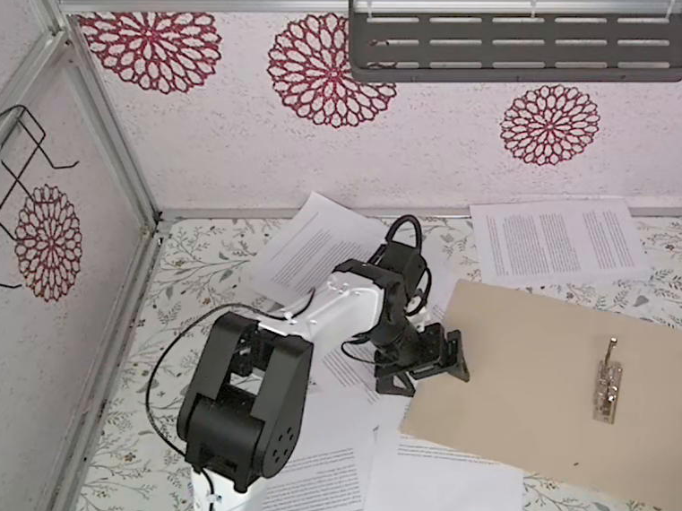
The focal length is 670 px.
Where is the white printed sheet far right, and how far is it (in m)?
(582, 243), 1.195 m
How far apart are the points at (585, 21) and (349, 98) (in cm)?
39.2
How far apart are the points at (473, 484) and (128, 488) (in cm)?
46.9
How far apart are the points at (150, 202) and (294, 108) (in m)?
0.35
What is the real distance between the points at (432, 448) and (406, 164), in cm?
52.0
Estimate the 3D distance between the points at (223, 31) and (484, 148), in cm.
46.6
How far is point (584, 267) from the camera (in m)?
1.17
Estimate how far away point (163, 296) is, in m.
1.12
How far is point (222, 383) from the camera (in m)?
0.58
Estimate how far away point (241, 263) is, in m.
1.17
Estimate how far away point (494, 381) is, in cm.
99.1
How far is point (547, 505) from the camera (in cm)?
89.3
